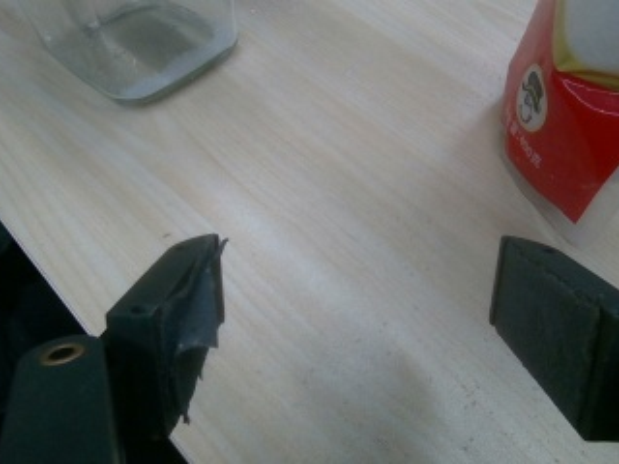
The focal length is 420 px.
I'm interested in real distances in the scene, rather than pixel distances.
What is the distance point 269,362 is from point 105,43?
173 mm

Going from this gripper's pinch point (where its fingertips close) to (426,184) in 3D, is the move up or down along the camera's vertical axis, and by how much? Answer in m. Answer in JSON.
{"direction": "up", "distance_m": 0.028}

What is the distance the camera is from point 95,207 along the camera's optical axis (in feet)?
0.536

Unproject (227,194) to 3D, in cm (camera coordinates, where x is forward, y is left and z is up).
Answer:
(16.7, 3.3, 1.5)

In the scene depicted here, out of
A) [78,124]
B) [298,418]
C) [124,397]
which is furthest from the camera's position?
[78,124]

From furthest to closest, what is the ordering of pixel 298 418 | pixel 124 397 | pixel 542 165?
pixel 542 165 > pixel 298 418 > pixel 124 397

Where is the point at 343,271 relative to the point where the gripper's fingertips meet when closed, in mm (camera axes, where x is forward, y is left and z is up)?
(41, -1, -6)

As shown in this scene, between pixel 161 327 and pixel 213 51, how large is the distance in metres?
0.177

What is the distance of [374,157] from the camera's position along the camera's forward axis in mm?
179

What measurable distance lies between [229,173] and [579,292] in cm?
13.3

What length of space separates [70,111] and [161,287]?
155 millimetres

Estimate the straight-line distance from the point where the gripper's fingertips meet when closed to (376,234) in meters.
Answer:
0.052

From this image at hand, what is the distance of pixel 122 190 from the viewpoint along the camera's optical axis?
0.167 m

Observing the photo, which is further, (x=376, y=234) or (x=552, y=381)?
(x=376, y=234)

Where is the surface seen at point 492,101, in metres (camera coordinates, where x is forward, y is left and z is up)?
(0.199, -0.087, 0.062)

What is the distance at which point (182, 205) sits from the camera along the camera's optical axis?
164 millimetres

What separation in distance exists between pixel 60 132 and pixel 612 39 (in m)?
0.203

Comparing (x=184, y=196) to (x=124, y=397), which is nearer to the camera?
(x=124, y=397)

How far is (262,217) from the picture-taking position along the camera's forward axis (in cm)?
16.3

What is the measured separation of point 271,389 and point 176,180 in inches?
3.54

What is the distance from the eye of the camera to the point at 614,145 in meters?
0.124

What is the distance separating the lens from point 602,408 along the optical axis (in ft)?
0.222

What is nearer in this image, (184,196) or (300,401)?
(300,401)

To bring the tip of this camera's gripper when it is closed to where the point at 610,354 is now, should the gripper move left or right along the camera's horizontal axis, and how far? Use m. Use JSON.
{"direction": "right", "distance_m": 0.037}

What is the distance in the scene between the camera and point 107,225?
160 mm

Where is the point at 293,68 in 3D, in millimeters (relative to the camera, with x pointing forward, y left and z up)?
(204, 8, 79)

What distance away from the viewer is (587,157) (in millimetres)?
132
